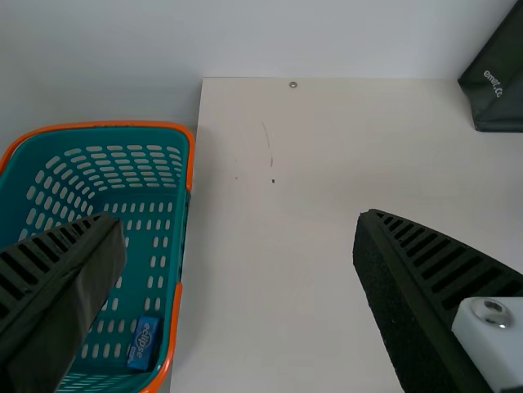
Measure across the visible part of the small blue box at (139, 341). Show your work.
Physical size ≈ 3.8 cm
Edge pixels: (131, 339), (154, 345)
Apparent size = √((154 - 131)² + (345 - 339)²) = 24 px
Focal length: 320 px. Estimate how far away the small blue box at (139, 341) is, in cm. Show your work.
Distance = focal length × physical size / apparent size = 320 × 3.8 / 24 = 50.7 cm
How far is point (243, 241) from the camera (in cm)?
45.7
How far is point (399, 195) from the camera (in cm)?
49.0
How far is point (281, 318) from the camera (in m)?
0.408
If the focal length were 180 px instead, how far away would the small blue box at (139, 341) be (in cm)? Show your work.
Distance = focal length × physical size / apparent size = 180 × 3.8 / 24 = 28.5 cm
